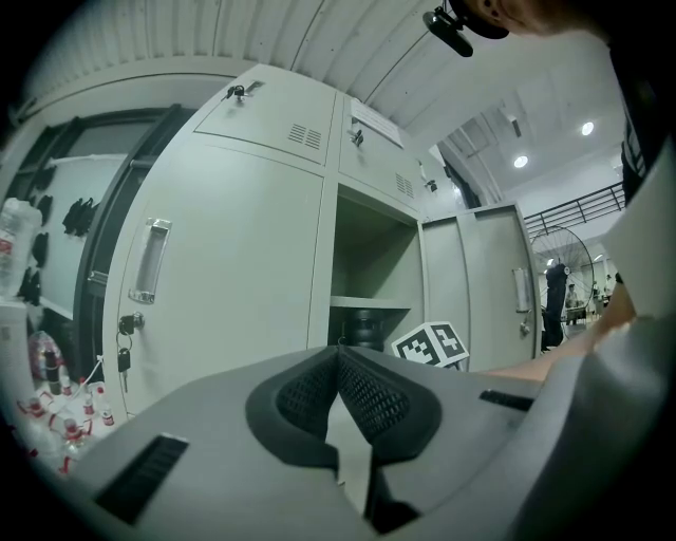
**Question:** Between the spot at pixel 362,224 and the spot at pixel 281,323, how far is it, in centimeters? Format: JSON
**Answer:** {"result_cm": 40}

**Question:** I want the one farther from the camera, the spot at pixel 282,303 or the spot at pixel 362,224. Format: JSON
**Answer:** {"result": "spot at pixel 362,224"}

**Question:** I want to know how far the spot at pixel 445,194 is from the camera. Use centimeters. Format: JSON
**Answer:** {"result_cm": 57}

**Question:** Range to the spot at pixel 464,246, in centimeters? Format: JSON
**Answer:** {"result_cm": 32}

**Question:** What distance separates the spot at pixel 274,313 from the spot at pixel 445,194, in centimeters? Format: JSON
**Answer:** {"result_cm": 76}

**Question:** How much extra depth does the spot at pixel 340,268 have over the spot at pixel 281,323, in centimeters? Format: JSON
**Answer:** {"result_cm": 53}

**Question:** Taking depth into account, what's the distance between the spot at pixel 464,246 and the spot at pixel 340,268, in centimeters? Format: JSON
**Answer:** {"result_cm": 51}

